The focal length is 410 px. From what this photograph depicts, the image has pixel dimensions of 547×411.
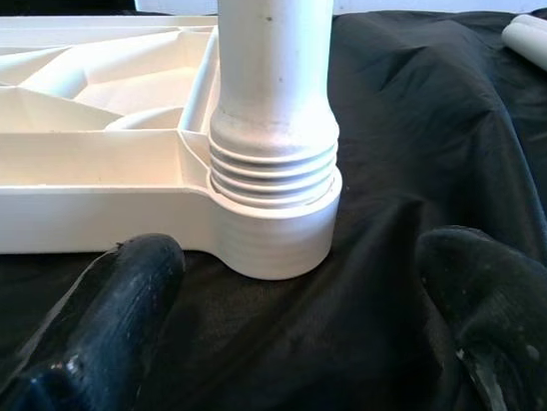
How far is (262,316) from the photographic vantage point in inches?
5.28

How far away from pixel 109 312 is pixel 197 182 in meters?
0.096

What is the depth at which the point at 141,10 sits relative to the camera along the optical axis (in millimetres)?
628

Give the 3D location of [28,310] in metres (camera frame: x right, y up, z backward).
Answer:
(-0.083, -0.036, -0.135)

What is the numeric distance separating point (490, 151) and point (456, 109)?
57 millimetres

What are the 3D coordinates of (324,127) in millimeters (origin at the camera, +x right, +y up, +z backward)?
(16, 25, -128)

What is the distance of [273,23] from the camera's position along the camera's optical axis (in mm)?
107

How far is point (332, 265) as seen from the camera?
151 mm

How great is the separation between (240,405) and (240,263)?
5.2 centimetres

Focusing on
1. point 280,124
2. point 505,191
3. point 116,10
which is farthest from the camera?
point 116,10

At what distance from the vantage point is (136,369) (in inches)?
2.77

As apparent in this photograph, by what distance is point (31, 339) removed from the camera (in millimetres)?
60

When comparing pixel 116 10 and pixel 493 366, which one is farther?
pixel 116 10

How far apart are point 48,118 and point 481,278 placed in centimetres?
20.2

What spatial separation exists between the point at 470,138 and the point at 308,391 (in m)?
0.173

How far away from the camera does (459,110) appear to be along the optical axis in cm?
24.6

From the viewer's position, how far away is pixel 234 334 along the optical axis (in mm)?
128

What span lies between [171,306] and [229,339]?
0.041m

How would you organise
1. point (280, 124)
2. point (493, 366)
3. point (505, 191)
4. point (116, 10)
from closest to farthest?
point (493, 366)
point (280, 124)
point (505, 191)
point (116, 10)

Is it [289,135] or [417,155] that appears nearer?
[289,135]

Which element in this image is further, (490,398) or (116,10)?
(116,10)

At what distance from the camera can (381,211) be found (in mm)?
178

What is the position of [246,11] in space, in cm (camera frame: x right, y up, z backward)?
(-0.7, 5.2, -10.7)
